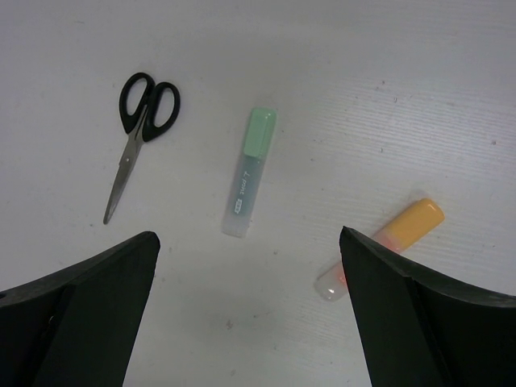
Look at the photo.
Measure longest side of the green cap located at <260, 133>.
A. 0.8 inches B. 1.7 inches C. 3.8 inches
B
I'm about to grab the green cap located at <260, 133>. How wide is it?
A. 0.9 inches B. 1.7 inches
A
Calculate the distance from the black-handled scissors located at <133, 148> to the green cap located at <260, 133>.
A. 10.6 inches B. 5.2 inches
B
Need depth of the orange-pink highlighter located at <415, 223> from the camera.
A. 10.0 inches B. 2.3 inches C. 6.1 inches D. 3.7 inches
A
